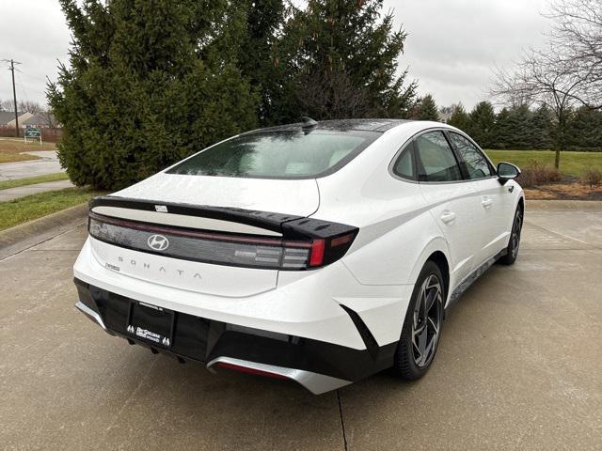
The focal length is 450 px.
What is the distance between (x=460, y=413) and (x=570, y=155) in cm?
2612

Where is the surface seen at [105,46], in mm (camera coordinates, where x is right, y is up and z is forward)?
(-3536, 3246, 8234)

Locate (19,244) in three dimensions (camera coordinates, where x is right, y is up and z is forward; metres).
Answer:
(-3.47, -0.24, 5.60)

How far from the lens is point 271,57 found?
12.4m

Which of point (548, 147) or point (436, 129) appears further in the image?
point (548, 147)

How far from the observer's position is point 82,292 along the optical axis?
250 cm

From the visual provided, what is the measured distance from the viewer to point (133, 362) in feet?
9.34

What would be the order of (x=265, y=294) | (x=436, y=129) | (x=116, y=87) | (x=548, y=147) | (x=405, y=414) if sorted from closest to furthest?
(x=265, y=294) → (x=405, y=414) → (x=436, y=129) → (x=116, y=87) → (x=548, y=147)

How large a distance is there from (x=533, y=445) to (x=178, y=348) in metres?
1.67

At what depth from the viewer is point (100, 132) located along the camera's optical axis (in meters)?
8.25

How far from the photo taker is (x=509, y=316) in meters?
3.55

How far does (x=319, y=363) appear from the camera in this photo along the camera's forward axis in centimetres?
191

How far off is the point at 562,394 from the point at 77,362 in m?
2.84

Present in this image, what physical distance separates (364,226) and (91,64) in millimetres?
7585

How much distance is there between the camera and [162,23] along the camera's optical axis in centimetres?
789

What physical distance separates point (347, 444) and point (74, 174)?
8.25 meters

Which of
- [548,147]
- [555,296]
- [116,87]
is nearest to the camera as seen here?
[555,296]

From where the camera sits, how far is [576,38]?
10641 millimetres

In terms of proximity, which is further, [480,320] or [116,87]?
[116,87]

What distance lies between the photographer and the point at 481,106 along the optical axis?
37.0 meters

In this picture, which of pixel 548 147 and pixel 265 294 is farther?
pixel 548 147

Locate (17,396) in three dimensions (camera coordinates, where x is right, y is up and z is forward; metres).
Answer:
(-1.54, -0.93, 2.47)

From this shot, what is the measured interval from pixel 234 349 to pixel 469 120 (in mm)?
39457
